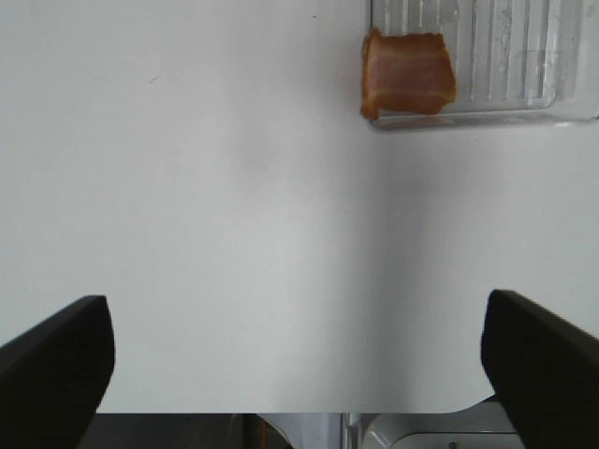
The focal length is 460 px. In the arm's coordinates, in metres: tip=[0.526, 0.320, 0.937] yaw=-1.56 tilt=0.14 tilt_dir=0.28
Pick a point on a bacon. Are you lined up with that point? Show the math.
Bacon: pixel (408, 77)
Spot straight below the gripper: (303, 182)
Error right in the image ≈ 0.066 m
Error up in the image ≈ 0.070 m
Image right, in the arm's axes = (cos(yaw), sin(yaw)) = (cos(-1.56), sin(-1.56)) = (0.011, -1.000)
Image up, in the arm's axes = (-sin(yaw), cos(yaw)) = (1.000, 0.011)
Move = error right × image right + error up × image up = 0.066 × (0.011, -1.000) + 0.070 × (1.000, 0.011) = (0.071, -0.065) m
New position = tip + move = (0.526, 0.320) + (0.071, -0.065) = (0.597, 0.255) m
Length of the move = √(0.071² + (-0.065)²) = 0.096 m
Lined up (within 0.02 m)? 0.096 ≥ 0.02, so no
